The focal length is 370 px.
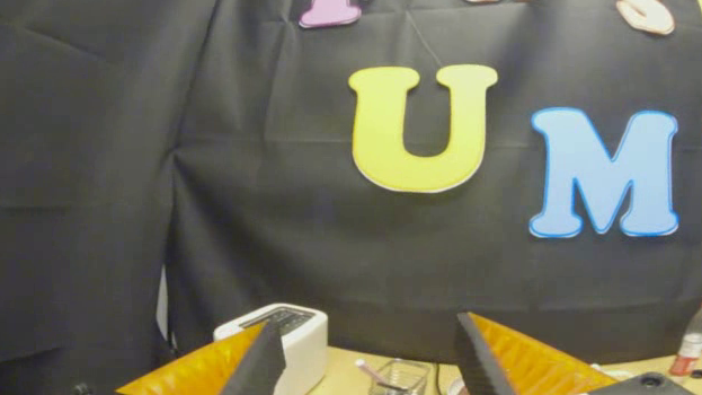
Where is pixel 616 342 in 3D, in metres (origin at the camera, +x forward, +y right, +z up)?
(0.584, 0.589, -0.390)

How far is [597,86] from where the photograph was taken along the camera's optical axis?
662 mm

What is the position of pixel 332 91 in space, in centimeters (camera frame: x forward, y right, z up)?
(87.0, -4.7, 30.0)

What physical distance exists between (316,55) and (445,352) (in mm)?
908

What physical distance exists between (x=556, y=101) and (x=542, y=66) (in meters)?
0.106

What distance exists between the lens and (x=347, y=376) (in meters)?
0.686

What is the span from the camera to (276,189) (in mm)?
889

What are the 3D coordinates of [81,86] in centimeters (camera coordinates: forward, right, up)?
(62.0, -62.5, 27.1)

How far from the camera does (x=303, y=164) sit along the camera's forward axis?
2.866 ft

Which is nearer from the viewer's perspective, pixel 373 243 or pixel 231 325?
pixel 231 325

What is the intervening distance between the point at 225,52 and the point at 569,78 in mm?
970

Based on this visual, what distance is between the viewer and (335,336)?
0.827m

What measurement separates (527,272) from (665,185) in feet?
1.311

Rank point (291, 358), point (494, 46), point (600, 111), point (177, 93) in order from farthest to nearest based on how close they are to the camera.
1. point (177, 93)
2. point (494, 46)
3. point (600, 111)
4. point (291, 358)

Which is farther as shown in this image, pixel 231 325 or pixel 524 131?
pixel 524 131

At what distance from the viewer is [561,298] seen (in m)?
0.648

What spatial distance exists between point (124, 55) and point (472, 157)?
0.906 metres

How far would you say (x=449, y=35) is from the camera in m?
0.789

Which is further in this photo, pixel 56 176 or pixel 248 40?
pixel 248 40

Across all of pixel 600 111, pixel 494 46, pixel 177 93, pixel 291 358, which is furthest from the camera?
pixel 177 93

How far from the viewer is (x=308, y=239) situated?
0.858m

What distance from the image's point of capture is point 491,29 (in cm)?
75.7

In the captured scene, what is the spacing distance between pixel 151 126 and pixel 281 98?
37.2 cm
